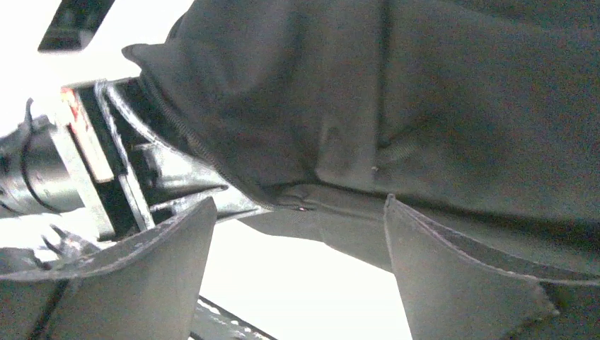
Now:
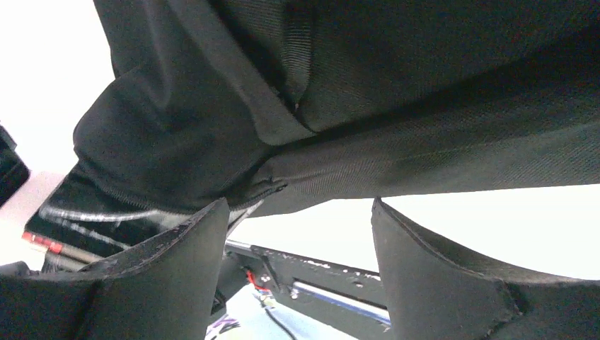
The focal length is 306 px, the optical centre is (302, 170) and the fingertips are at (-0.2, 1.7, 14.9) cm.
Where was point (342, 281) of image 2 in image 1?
[221, 332]
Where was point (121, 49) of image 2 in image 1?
[196, 21]
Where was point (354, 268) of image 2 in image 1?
[247, 323]
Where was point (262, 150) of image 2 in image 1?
[302, 175]
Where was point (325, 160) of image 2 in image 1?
[367, 208]
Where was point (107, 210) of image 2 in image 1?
[153, 128]
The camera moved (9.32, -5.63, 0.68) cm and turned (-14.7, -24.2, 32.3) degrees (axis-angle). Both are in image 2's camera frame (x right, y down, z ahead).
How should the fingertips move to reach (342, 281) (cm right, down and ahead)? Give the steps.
In image 1: (221, 332)
Lens distortion: small
With the camera's turn undone = (221, 332) rotated by (14.7, 24.2, -32.3) degrees = (420, 230)
Disparity in x = 420 − 342 = 78 px
Pixels from centre = 420 − 302 = 118 px
Depth = (focal length × move right − pixels from centre × move ahead) ÷ disparity = (306 × 9.32 − 118 × 0.68) ÷ 78 = (2851.92 − 80.24) ÷ 78 = 2771.68 ÷ 78 = 35.5 cm
Right of the camera = (x − centre x) × depth ÷ focal length = (342 − 302) × 35.5 ÷ 306 = 4.6 cm
Down from the camera = (y − centre y) × depth ÷ focal length = (281 − 170) × 35.5 ÷ 306 = 12.9 cm
Offset = (right, down, depth) − fingertips = (4.6, 12.9, 35.5) − (-0.2, 1.7, 14.9) = (4.8, 11.2, 20.6) cm
Would the fingertips close on that exact spot? no
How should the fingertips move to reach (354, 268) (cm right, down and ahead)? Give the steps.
In image 1: (247, 323)
Lens distortion: small
With the camera's turn undone = (247, 323) rotated by (14.7, 24.2, -32.3) degrees = (439, 213)
Disparity in x = 439 − 354 = 85 px
Pixels from centre = 439 − 302 = 137 px
Depth = (focal length × move right − pixels from centre × move ahead) ÷ disparity = (306 × 9.32 − 137 × 0.68) ÷ 85 = (2851.92 − 93.16) ÷ 85 = 2758.76 ÷ 85 = 32.5 cm
Right of the camera = (x − centre x) × depth ÷ focal length = (354 − 302) × 32.5 ÷ 306 = 5.5 cm
Down from the camera = (y − centre y) × depth ÷ focal length = (268 − 170) × 32.5 ÷ 306 = 10.4 cm
Offset = (right, down, depth) − fingertips = (5.5, 10.4, 32.5) − (-0.2, 1.7, 14.9) = (5.7, 8.7, 17.6) cm
Would the fingertips close on that exact spot? no
